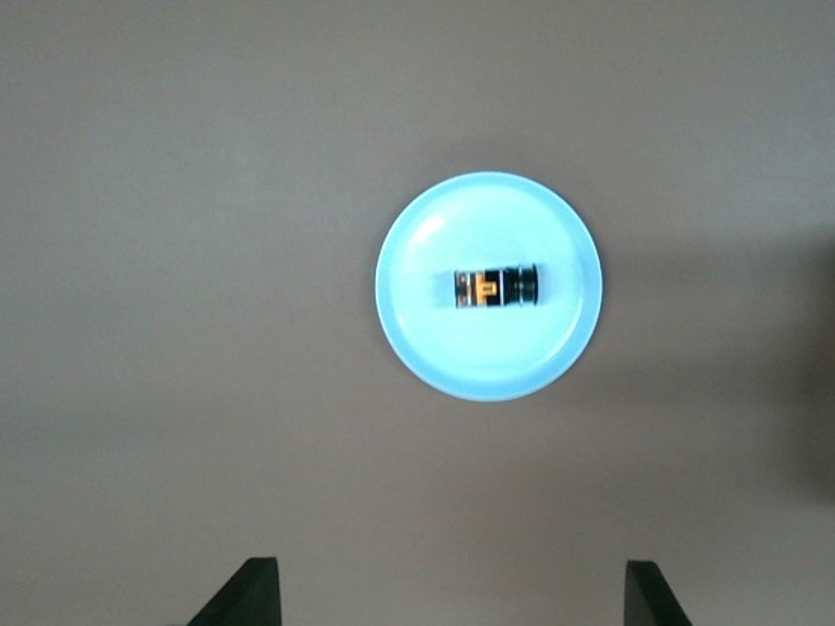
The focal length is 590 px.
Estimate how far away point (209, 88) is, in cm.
46.5
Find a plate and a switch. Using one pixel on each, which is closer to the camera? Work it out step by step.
Plate: pixel (485, 363), depth ≈ 50.7 cm
Switch: pixel (494, 287), depth ≈ 46.0 cm
Comparison: 46.0 < 50.7
Answer: switch
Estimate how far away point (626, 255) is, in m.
0.492
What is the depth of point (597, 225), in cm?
48.6
